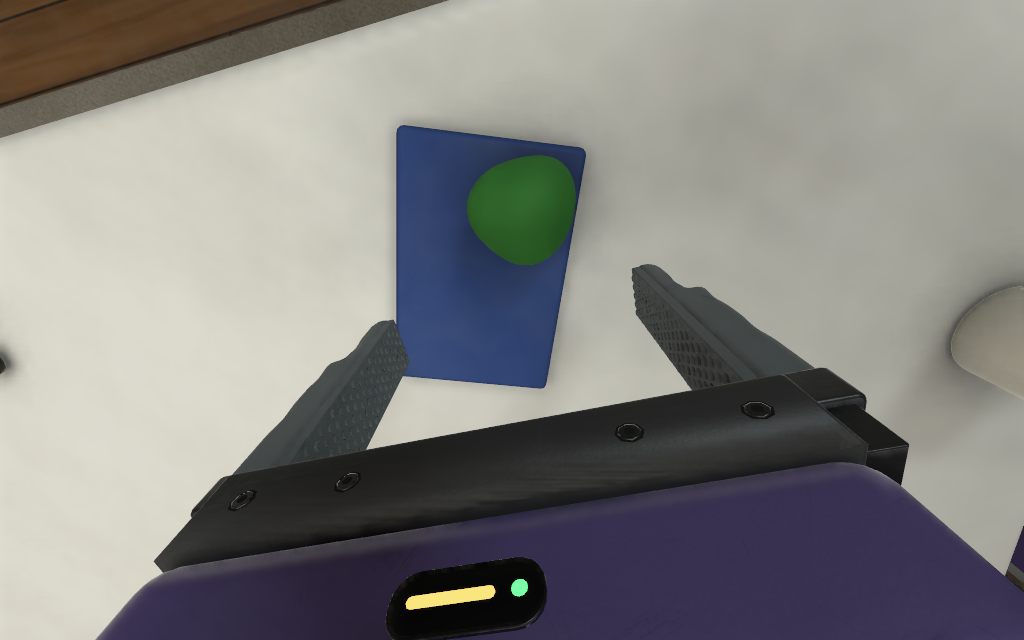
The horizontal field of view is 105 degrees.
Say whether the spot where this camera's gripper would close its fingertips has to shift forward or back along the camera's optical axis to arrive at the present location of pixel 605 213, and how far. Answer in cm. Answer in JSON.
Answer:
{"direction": "forward", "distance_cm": 4.1}

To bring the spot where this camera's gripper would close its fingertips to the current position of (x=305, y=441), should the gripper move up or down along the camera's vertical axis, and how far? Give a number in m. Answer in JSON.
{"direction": "down", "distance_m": 0.034}

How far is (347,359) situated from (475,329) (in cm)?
10.4

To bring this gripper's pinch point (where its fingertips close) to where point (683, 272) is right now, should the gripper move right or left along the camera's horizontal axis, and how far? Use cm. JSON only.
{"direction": "right", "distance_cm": 10.3}

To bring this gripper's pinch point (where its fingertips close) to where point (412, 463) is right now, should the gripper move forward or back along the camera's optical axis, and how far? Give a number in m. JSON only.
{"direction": "back", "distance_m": 0.114}

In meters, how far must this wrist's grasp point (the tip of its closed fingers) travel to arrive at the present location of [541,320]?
0.061

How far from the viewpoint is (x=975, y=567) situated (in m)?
0.038

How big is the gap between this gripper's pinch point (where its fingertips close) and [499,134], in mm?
101

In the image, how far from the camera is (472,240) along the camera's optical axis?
0.736ft

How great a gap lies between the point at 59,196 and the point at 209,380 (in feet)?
0.420

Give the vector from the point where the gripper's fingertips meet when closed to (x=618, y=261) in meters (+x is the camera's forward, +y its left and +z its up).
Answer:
(0.053, -0.063, 0.034)

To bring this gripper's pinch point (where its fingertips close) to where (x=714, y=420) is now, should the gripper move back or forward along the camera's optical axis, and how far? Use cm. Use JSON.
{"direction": "back", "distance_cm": 12.1}

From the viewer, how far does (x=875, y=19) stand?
192mm

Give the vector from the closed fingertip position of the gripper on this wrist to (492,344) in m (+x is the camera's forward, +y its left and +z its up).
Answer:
(0.065, 0.014, -0.017)

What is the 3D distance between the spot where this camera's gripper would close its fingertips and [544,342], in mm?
69

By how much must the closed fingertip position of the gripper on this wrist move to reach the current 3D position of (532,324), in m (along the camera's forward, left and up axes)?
(0.060, -0.011, -0.004)

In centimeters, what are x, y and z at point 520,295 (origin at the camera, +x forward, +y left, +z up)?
(23.8, -0.5, 1.5)

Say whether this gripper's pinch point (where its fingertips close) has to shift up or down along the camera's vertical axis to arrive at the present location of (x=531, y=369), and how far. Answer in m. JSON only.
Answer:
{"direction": "down", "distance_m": 0.033}

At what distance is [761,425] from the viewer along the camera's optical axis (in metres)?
0.061

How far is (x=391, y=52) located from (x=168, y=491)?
35.3 centimetres
